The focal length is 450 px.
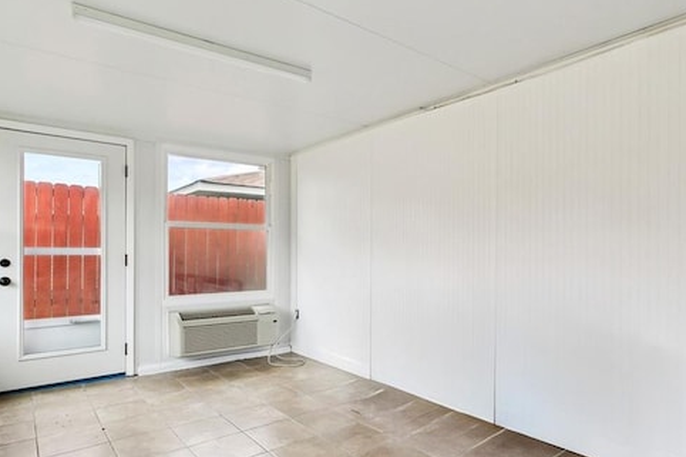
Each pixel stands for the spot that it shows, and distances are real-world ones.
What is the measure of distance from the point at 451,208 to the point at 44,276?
11.2 feet

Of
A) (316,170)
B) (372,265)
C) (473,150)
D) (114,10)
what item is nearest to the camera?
(114,10)

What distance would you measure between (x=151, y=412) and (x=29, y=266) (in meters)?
1.65

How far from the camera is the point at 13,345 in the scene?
3.55 meters

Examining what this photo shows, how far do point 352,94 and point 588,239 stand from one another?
1805 millimetres

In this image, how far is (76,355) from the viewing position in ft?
12.5

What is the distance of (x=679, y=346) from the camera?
219cm

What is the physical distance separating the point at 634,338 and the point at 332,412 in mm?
1979

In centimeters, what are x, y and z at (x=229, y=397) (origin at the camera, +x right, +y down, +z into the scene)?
(-90, 135, 350)

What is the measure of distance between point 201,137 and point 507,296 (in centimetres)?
308

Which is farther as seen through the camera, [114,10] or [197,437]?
[197,437]

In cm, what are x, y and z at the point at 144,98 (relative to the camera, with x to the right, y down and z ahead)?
(-144, -94, 324)

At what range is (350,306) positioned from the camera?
4226 mm

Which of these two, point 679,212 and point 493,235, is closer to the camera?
point 679,212

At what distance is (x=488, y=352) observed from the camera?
118 inches

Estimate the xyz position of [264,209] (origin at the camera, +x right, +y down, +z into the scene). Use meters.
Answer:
(-0.89, -0.21, 5.03)

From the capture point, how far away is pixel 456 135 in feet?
10.7

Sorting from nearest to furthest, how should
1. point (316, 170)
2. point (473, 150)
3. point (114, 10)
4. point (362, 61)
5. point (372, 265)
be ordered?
1. point (114, 10)
2. point (362, 61)
3. point (473, 150)
4. point (372, 265)
5. point (316, 170)

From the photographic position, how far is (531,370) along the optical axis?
276 cm

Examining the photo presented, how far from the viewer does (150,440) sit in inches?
107

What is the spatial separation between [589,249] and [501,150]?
848 mm

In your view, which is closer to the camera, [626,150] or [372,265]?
[626,150]

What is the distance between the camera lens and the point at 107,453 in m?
2.55
